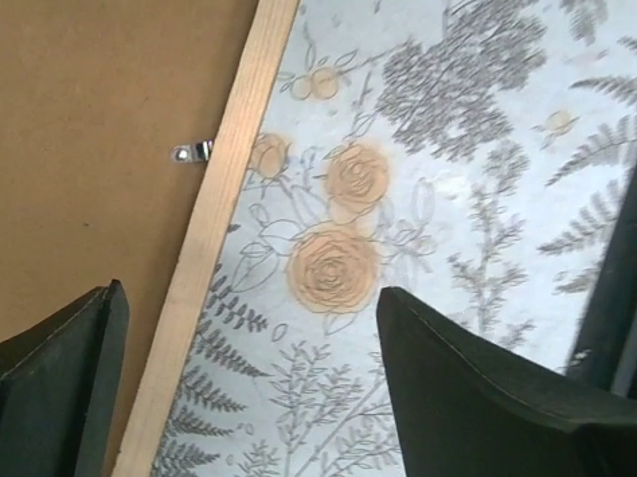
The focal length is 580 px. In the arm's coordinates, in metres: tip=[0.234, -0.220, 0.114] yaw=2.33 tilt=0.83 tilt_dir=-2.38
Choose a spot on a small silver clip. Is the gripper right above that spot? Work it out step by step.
Small silver clip: pixel (192, 153)
Spot straight below the gripper: (255, 253)
Offset right in the picture ≈ -0.025 m
Offset up in the picture ≈ 0.042 m
Picture right, in the arm's axes = (cos(yaw), sin(yaw)) = (cos(2.33), sin(2.33)) = (-0.688, 0.725)
Picture up, in the arm's axes = (-sin(yaw), cos(yaw)) = (-0.725, -0.688)
Move = offset right × picture right + offset up × picture up = -0.025 × (-0.688, 0.725) + 0.042 × (-0.725, -0.688) = (-0.013, -0.047) m
Goal = tip + move = (0.234, -0.220) + (-0.013, -0.047) = (0.221, -0.267) m
Length of the move = √((-0.013)² + (-0.047)²) = 0.049 m
Lined up (within 0.02 m)? 0.049 ≥ 0.02, so no
